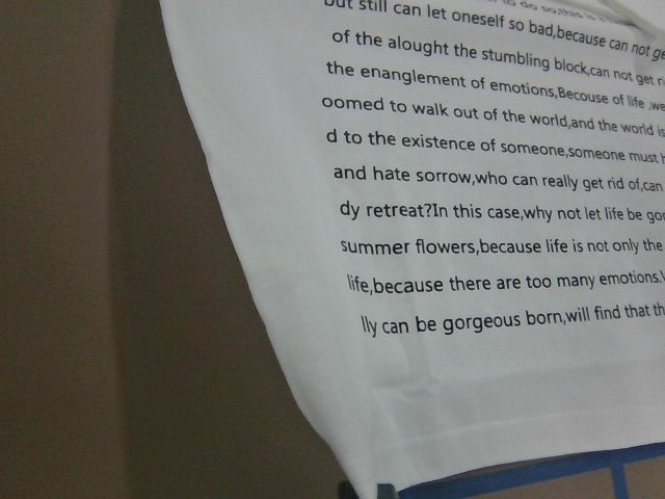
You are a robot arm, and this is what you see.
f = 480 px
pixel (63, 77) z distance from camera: 0.246 m
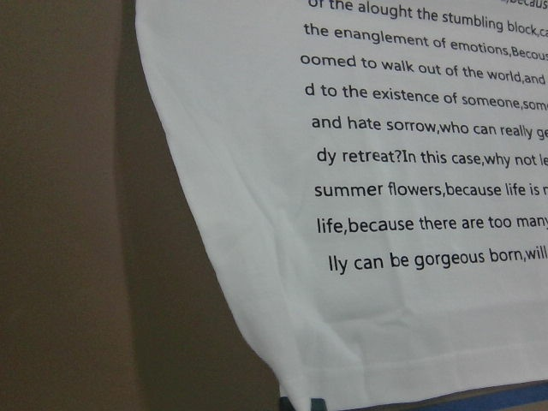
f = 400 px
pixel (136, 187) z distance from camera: 0.217 m
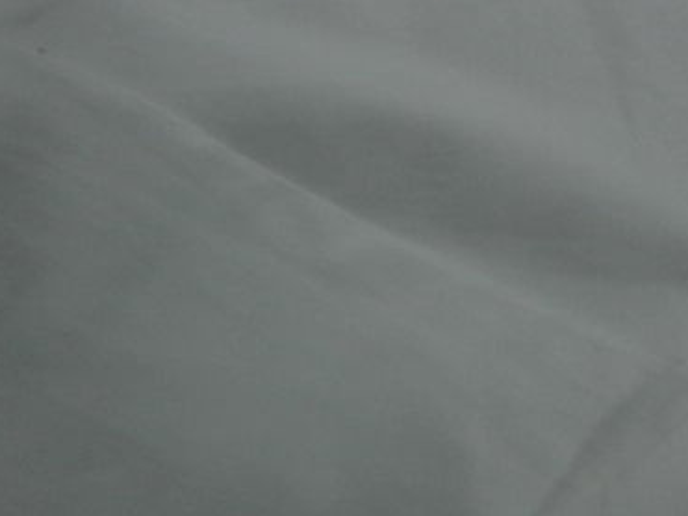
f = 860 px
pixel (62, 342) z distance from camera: 0.175 m
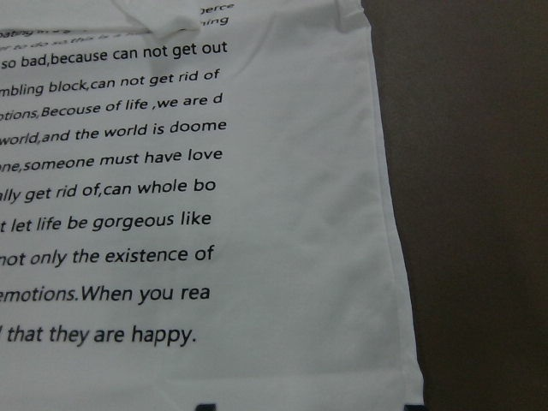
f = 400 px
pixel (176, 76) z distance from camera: 0.288 m
